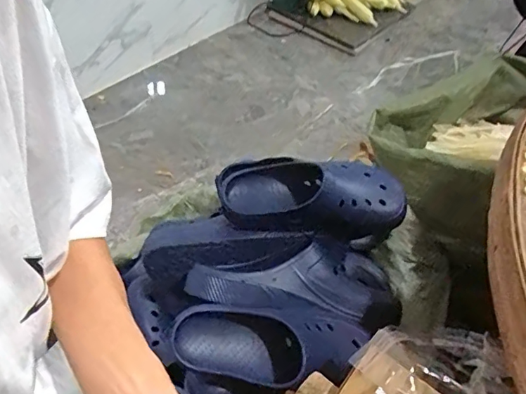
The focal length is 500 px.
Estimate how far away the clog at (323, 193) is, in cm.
73.6
